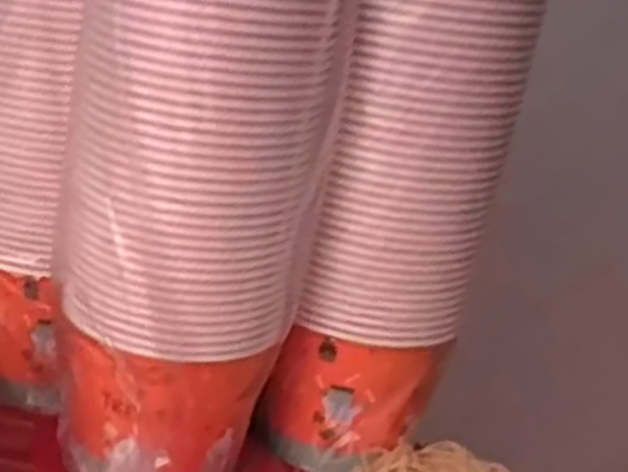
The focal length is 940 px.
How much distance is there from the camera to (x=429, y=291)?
721 millimetres

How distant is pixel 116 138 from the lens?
1.960 ft

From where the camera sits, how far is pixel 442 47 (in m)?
0.66

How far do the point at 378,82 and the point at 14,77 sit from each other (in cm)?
26.9

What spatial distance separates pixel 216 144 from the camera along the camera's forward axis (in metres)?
0.60

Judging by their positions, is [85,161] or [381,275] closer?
[85,161]

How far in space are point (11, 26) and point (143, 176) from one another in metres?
0.18

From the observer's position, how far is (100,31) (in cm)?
60.1

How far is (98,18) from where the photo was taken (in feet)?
1.97

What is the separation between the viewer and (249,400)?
0.70 meters

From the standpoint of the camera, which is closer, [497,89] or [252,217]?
[252,217]

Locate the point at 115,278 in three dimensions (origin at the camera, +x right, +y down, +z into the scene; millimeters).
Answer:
(-133, 28, 618)

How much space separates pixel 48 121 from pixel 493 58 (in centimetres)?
32.2

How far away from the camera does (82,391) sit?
67.6 centimetres

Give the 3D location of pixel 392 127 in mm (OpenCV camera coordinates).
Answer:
(52, -75, 675)

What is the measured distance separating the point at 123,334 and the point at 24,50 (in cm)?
23.0

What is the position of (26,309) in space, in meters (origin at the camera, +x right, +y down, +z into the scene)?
(-0.236, 0.061, 0.748)

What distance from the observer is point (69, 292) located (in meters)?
0.67

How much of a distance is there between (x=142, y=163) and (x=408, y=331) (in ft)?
0.81

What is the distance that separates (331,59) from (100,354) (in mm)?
258

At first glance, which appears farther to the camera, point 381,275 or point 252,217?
point 381,275
